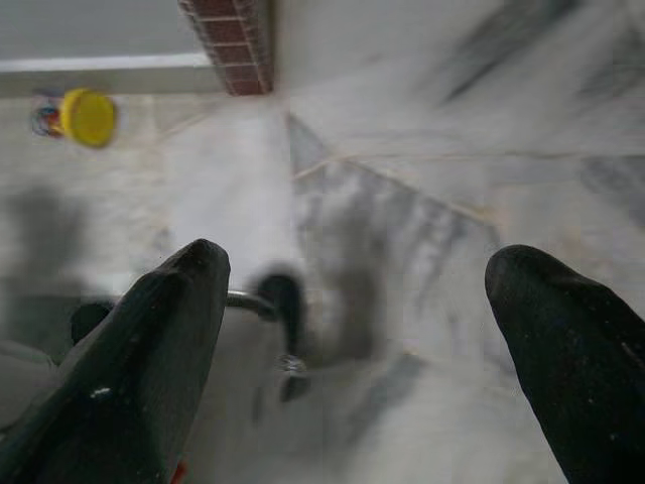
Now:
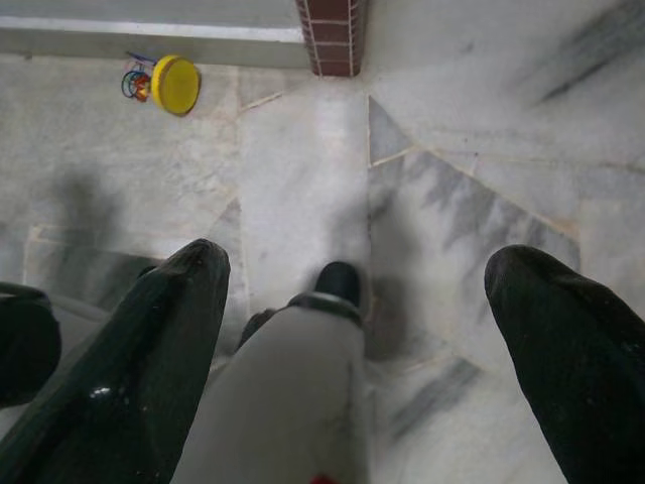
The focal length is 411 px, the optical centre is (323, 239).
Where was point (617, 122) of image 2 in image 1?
[515, 114]
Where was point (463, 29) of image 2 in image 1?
[366, 40]
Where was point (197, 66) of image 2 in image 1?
[110, 97]
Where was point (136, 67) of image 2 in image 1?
[46, 103]
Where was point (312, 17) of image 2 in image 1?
[213, 41]
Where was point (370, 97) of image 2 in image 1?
[286, 112]
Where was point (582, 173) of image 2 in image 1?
[491, 164]
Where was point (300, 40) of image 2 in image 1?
[208, 64]
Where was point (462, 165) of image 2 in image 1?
[381, 168]
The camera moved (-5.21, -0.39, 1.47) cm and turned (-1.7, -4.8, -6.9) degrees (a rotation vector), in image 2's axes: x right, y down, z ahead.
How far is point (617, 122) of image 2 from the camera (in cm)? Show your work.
Same point in image 1: (515, 114)
Lens distortion: small
Without the rotation = (515, 114) rotated by (1.7, 4.8, 6.9) degrees = (576, 122)
Shift in x = 576 - 617 = -41 px
Pixels from centre = 576 - 323 = 253 px
Depth = (focal length · move right - pixels from centre · move ahead) / shift = (411 · (-5.21) - 253 · 1.47) / (-41) = (-2141.31 - 371.91) / (-41) = -2513.22 / (-41) = 61.3 cm
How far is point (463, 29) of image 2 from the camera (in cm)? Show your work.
Same point in image 1: (366, 40)
Lens distortion: small
Without the rotation = (366, 40) rotated by (1.7, 4.8, 6.9) degrees = (427, 31)
Shift in x = 427 - 463 = -36 px
Pixels from centre = 427 - 323 = 104 px
Depth = (focal length · move right - pixels from centre · move ahead) / shift = (411 · (-5.21) - 104 · 1.47) / (-36) = (-2141.31 - 152.88) / (-36) = -2294.19 / (-36) = 63.7 cm
